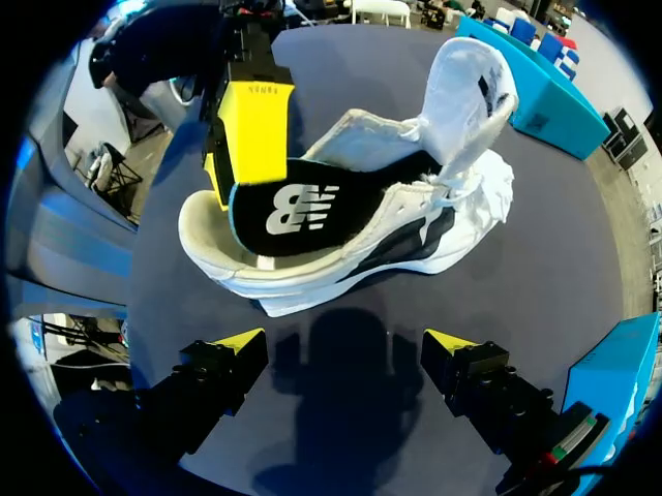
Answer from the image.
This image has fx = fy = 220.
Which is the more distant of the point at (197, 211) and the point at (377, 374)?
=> point at (377, 374)
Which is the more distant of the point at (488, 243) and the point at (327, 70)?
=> point at (327, 70)
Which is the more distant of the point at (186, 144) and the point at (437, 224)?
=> point at (186, 144)
